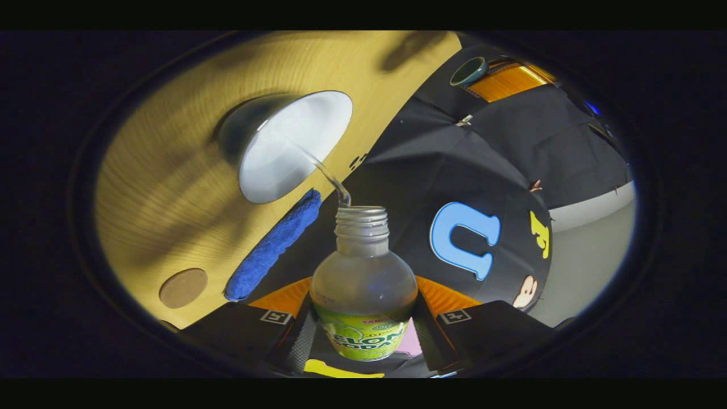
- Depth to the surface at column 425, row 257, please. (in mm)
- Maybe 498mm.
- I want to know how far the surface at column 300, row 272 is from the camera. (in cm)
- Its depth is about 45cm.
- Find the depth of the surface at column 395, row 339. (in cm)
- Close to 10cm.
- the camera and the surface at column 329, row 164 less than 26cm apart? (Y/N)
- N
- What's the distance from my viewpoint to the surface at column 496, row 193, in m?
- 0.52m.
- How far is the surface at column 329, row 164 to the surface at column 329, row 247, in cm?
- About 27cm.
